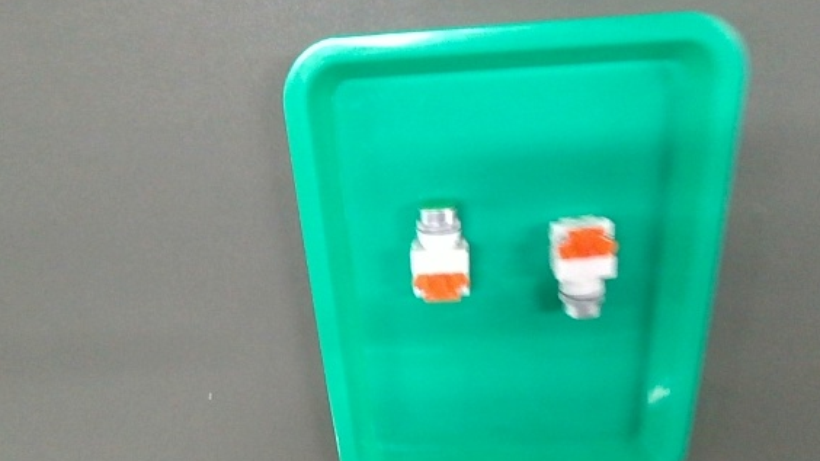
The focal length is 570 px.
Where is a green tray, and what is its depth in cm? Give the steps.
Pixel: (528, 124)
Endpoints: (310, 273), (719, 246)
Apparent size = √((719 - 310)² + (273 - 246)²) = 410 px
Physical size ≈ 26.2 cm
Distance = focal length × physical size / apparent size = 570 × 26.2 / 410 = 36.4 cm
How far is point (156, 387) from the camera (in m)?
0.452
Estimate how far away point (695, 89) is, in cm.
32.9
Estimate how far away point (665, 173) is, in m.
0.362
